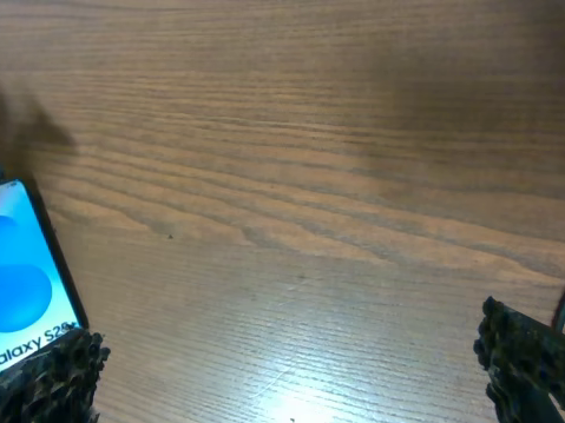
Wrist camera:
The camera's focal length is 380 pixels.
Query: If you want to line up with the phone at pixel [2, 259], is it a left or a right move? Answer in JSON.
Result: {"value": "left"}
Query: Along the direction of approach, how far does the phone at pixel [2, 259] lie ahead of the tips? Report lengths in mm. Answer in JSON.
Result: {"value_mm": 184}
